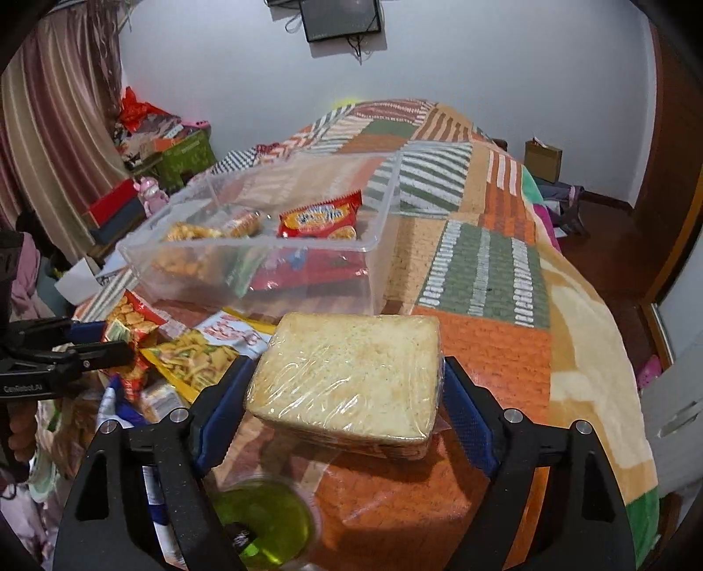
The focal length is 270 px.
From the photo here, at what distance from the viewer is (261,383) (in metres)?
0.101

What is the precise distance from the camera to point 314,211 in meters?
0.260

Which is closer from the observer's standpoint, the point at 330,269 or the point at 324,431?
the point at 324,431

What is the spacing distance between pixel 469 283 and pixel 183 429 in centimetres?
20.0

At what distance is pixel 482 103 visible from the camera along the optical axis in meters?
1.086

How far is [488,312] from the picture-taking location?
0.169 meters

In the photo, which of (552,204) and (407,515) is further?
(552,204)

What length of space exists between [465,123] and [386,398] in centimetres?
78.7

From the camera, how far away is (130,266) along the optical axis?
21.7 cm

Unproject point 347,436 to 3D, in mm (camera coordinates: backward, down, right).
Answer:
(-83, 49, 1)

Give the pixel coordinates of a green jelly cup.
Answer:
(263, 522)

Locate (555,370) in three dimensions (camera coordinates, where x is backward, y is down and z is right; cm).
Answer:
(-12.3, 4.8, 12.9)

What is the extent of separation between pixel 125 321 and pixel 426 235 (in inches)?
10.75

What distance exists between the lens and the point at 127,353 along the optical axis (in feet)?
0.463

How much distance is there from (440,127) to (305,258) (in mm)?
549

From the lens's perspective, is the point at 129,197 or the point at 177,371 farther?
the point at 129,197

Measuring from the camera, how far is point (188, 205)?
11.15 inches

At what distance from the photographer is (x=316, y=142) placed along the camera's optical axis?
1.681 ft
